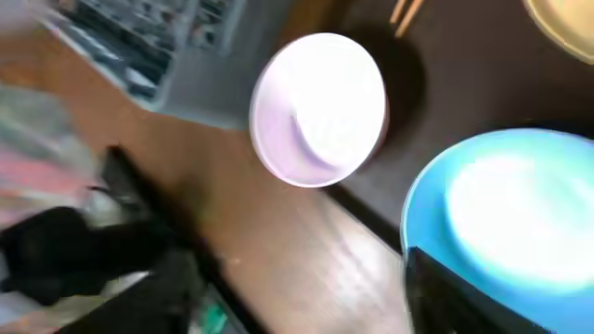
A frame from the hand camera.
Does point [314, 162] lie farther from the camera than the light blue bowl at [520, 213]? (Y/N)
=> Y.
Answer this for the image: point [190, 231] closer to the camera than point [93, 278]? (Y/N)
=> N.
Point [264, 147] is less than 0.1 meters from camera, true? (Y/N)
=> N.
the depth at point [73, 226]?
=> 0.306 meters.
How far is it from point [177, 209] over to point [264, 147]?
=> 0.209 meters.
What is the true 3D distance from point [93, 278] to the light blue bowl at [520, 213]?
=> 0.374 meters.
